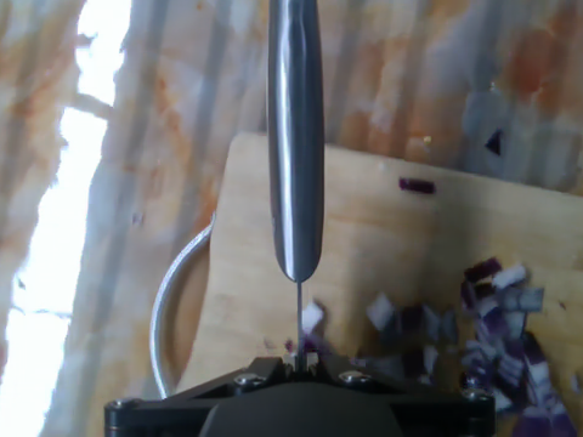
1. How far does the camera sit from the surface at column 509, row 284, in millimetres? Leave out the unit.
294
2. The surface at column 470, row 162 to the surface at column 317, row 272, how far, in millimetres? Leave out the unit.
109
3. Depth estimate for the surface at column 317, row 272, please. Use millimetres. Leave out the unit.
310
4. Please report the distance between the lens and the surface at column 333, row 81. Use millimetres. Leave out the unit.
326
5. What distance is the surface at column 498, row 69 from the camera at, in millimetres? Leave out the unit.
312
